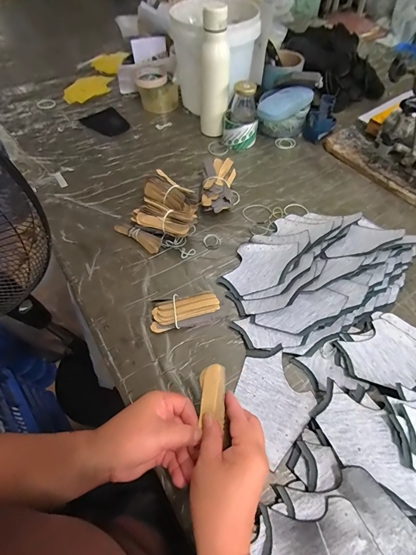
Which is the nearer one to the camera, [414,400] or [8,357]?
[414,400]

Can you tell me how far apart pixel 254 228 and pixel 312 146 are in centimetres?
30.7

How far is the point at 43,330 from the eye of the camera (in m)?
0.897

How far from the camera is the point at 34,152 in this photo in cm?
67.4

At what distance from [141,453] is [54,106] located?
894 millimetres

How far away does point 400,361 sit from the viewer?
399 mm

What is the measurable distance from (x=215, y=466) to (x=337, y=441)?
0.523 feet

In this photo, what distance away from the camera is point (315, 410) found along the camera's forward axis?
1.193 ft

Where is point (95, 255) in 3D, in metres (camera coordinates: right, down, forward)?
(-0.204, -0.040, 0.521)

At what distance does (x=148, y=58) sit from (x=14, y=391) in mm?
1048

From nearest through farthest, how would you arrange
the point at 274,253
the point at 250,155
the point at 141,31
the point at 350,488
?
1. the point at 350,488
2. the point at 274,253
3. the point at 250,155
4. the point at 141,31

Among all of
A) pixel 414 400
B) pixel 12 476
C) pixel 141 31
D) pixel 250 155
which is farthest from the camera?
pixel 141 31

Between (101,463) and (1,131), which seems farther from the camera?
(1,131)

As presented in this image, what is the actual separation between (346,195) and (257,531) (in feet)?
1.913

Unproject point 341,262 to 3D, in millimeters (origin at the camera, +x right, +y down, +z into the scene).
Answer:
(209, -23, 452)

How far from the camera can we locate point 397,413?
1.117 ft

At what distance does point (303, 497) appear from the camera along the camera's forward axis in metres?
0.314

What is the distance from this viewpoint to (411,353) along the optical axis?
405mm

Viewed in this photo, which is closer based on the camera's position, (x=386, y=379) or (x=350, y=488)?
(x=350, y=488)

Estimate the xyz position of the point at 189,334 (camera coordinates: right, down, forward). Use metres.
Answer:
(-0.028, 0.086, 0.439)

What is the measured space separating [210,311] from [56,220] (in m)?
0.362

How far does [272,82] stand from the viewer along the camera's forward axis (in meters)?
0.733

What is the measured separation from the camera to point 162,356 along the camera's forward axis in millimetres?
415
